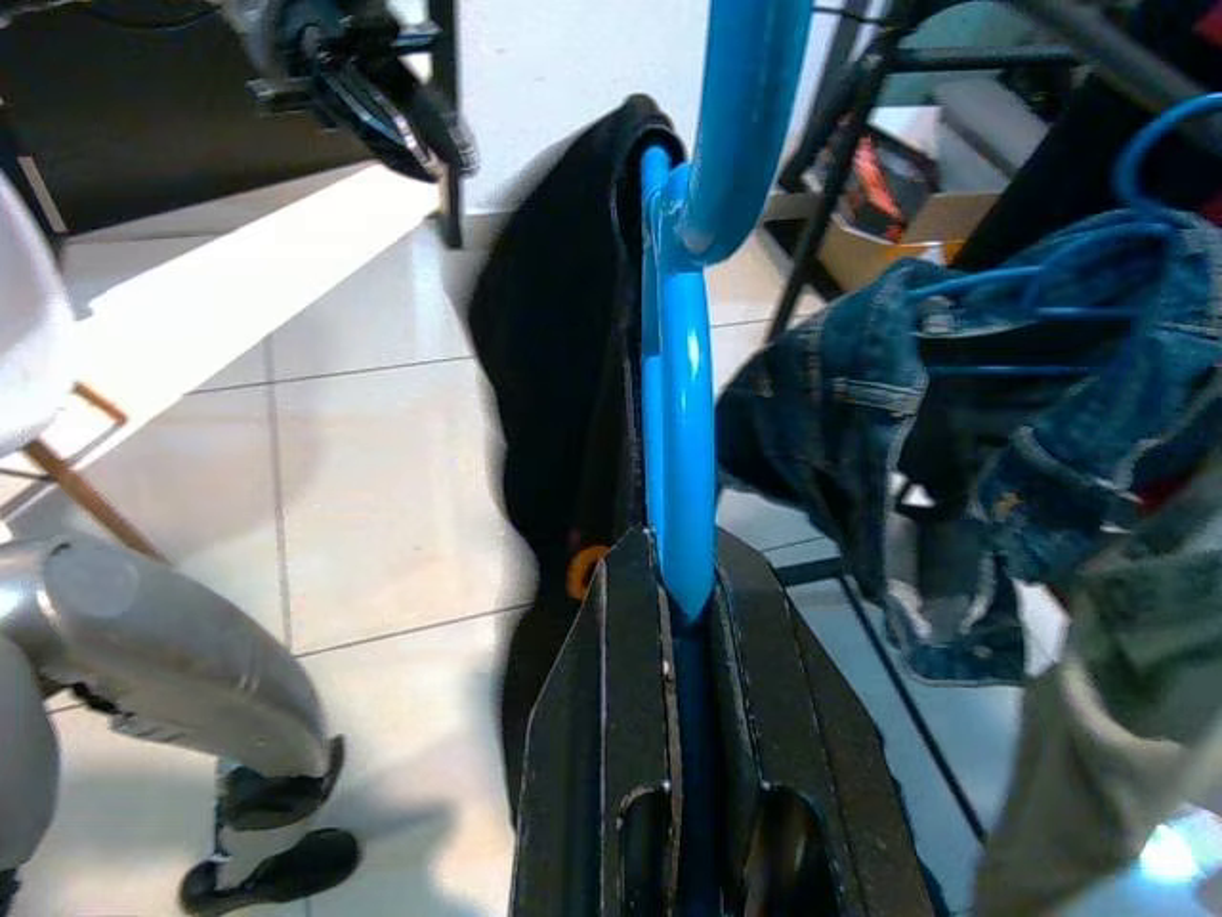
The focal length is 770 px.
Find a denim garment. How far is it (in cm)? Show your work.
Location: (1045, 457)
Edge pixels: (952, 271), (1024, 578)
Span in the image = sqrt((1024 - 952)^2 + (578 - 271)^2) = 315 px
Physical span ≈ 18.4 cm
Depth = focal length * physical span / span in the image = 770 * 18.4 / 315 = 45.0 cm
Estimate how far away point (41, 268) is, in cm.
93.3
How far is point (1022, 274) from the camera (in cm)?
39.9
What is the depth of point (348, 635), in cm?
104.4
